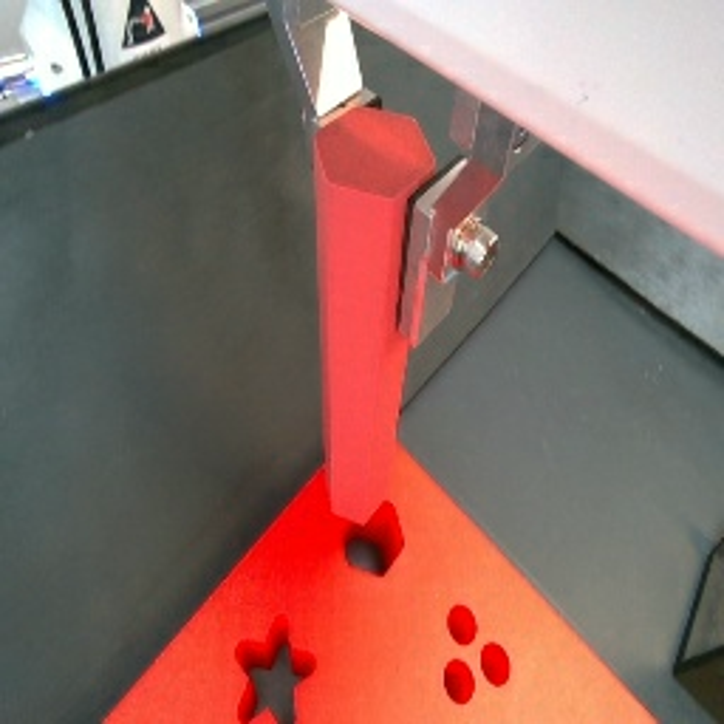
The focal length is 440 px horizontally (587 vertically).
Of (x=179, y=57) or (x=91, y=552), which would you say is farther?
(x=179, y=57)

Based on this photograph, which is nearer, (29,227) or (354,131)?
(354,131)

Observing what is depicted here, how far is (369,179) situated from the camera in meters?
0.120

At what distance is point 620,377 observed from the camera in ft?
1.232

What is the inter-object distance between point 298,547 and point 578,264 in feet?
1.178

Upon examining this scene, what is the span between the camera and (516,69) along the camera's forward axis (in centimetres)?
7.3

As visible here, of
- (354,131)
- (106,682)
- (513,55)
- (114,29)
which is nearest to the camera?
(513,55)

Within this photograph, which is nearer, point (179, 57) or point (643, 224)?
point (179, 57)

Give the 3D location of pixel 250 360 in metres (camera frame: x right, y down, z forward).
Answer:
(-0.060, -0.002, 0.258)

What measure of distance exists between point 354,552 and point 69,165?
0.216 m

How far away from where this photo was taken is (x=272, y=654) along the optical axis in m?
0.236

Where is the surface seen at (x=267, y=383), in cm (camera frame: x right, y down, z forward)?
(-5.1, 0.8, 26.5)

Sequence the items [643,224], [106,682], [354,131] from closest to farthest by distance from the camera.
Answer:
[354,131], [106,682], [643,224]

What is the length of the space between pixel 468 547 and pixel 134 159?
0.755ft

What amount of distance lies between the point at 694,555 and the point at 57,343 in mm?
403

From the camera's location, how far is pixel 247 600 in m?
0.220

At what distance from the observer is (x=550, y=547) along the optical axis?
0.983ft

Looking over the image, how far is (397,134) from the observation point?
0.441 ft

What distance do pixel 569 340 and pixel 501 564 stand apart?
210 millimetres

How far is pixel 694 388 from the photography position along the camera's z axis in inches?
14.88

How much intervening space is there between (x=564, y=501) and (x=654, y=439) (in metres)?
0.099

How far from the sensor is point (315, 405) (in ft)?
0.938

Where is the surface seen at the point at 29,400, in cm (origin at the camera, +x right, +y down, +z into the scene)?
(-14.5, 1.2, 19.6)
